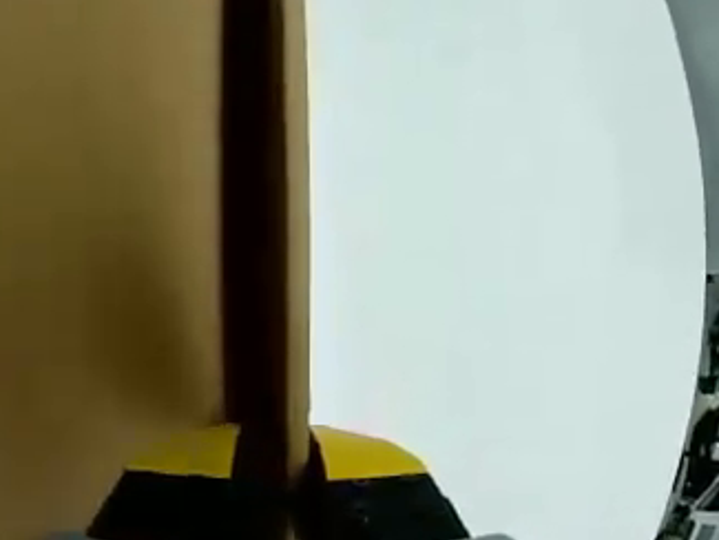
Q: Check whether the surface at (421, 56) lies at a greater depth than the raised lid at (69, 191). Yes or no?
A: Yes.
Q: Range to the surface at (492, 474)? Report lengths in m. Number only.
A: 0.346
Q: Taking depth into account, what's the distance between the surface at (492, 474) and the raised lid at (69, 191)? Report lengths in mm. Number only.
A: 359
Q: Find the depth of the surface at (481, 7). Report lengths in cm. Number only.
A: 31.4
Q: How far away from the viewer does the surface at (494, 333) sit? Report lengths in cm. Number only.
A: 32.9
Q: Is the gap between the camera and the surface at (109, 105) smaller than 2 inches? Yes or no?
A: No.
